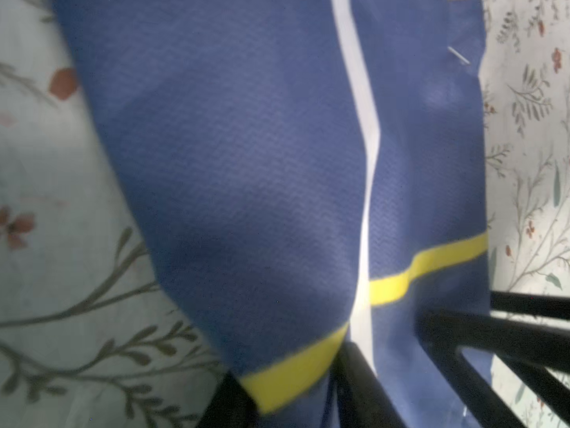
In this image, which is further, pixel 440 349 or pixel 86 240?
pixel 440 349

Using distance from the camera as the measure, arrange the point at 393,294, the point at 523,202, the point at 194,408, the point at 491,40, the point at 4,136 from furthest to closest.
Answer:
1. the point at 523,202
2. the point at 491,40
3. the point at 393,294
4. the point at 194,408
5. the point at 4,136

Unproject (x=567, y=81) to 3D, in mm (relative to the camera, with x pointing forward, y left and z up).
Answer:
(195, -223, 98)

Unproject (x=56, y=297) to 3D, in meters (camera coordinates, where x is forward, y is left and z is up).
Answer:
(0.073, 0.060, -0.020)

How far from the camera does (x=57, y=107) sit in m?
0.069

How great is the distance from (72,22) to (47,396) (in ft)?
0.299

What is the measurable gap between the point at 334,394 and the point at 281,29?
10.5 cm

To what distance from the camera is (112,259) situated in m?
0.077

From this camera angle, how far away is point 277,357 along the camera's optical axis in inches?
3.02

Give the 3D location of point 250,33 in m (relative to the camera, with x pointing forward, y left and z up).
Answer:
(0.071, 0.009, 0.046)

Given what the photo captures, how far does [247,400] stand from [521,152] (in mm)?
214

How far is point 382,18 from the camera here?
10.0 centimetres

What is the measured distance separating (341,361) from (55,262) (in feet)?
0.278

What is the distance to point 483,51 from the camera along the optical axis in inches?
5.60

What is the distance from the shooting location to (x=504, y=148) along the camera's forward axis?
16.1 cm

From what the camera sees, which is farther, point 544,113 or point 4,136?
point 544,113

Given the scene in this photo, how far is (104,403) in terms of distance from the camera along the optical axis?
8.0 centimetres

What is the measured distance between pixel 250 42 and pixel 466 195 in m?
0.129

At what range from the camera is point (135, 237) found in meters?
0.080

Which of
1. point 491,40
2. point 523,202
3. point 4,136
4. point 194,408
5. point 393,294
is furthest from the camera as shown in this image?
point 523,202

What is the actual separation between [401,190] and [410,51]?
58mm

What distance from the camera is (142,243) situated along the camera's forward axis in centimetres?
8.1
